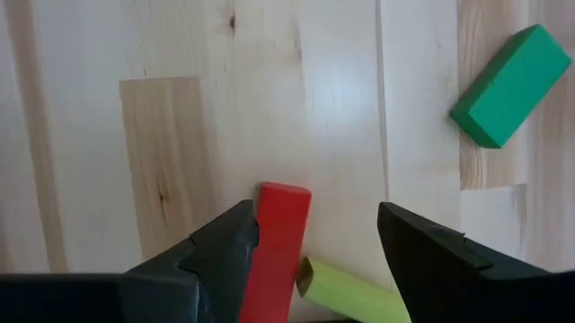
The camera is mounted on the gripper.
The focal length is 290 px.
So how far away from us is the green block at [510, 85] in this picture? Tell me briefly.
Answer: Roughly 14.9cm.
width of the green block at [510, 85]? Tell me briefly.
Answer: My estimate is 3.3cm.
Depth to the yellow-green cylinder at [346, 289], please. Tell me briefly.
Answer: Looks like 13.8cm.
